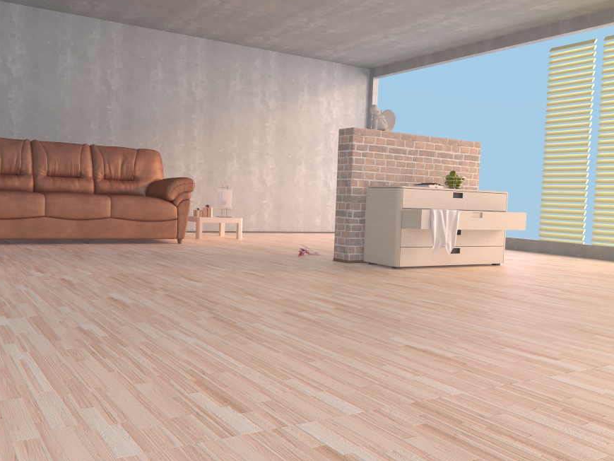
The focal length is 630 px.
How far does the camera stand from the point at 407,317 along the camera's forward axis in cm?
267

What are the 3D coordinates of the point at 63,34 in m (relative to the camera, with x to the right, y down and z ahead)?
(-2.74, -2.20, 7.13)

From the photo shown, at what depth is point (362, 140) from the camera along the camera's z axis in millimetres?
4899

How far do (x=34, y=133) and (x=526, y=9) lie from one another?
5.40 meters

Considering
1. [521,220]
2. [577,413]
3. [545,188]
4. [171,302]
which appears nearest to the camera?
[577,413]

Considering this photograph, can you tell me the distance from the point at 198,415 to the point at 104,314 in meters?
1.24

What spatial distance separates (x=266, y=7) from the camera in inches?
259

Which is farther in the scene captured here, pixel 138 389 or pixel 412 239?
pixel 412 239

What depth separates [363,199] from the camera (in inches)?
194

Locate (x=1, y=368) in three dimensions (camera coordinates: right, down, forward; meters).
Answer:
(-0.83, 0.37, 1.72)

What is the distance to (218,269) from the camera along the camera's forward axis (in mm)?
4193

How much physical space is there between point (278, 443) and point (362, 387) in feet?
1.45

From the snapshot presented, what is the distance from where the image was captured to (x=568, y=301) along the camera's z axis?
10.8 ft

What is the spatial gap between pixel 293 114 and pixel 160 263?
4796mm

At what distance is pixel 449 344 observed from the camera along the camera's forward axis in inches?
86.0

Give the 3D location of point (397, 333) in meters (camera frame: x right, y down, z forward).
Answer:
(0.34, 0.39, 2.34)

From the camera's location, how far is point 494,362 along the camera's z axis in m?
1.96

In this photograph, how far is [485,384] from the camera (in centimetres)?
171

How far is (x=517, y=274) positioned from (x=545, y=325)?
2.00 meters

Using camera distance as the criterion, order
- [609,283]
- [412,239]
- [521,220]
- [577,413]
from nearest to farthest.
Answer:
1. [577,413]
2. [609,283]
3. [412,239]
4. [521,220]

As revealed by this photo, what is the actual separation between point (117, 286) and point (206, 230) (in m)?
4.92

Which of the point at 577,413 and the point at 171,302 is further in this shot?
the point at 171,302

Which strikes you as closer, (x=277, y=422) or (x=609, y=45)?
(x=277, y=422)
